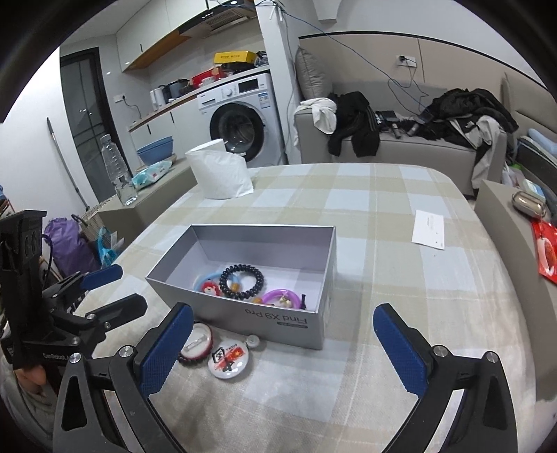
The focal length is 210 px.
Looking at this photo, is the spot at pixel x=171, y=338 or the spot at pixel x=352, y=379 farther from where the picture was taken? spot at pixel x=352, y=379
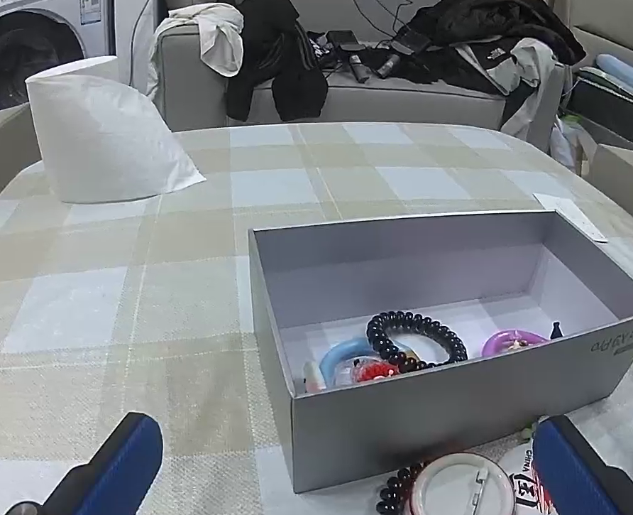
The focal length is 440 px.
Looking at this photo, is the spot at pixel x=464, y=462 or the spot at pixel x=570, y=489 farther from where the picture was taken? spot at pixel x=464, y=462
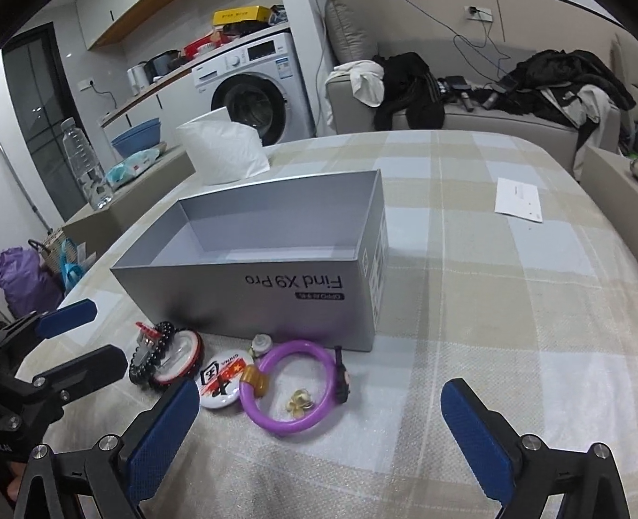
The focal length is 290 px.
Looking at this photo, is the spot at pixel x=183, y=75 or the spot at pixel x=287, y=488 farther from where the picture was taken? spot at pixel x=183, y=75
